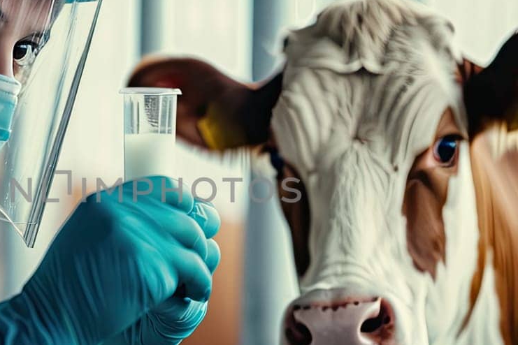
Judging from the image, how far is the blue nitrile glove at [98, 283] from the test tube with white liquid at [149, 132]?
From the blue nitrile glove at [98, 283] to the test tube with white liquid at [149, 132] it is 10.7 cm.
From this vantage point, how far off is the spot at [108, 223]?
The spot at [108, 223] lies at roughly 76.6 cm from the camera.
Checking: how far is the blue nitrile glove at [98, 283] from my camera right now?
The camera sees the blue nitrile glove at [98, 283] at a depth of 75.5 cm.
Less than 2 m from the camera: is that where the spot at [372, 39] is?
Yes.
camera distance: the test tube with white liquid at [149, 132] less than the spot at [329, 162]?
Yes.
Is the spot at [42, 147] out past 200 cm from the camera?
No.
